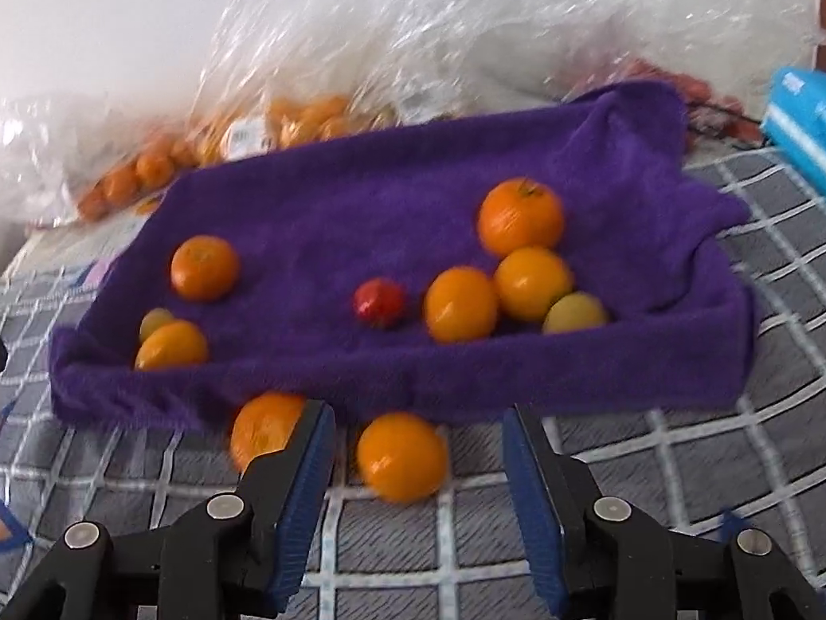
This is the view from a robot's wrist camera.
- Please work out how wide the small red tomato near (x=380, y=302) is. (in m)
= 0.025
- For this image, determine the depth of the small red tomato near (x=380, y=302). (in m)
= 0.225
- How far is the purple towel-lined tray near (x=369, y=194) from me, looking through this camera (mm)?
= 326
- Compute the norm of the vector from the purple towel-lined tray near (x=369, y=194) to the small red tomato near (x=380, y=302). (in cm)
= 12.4
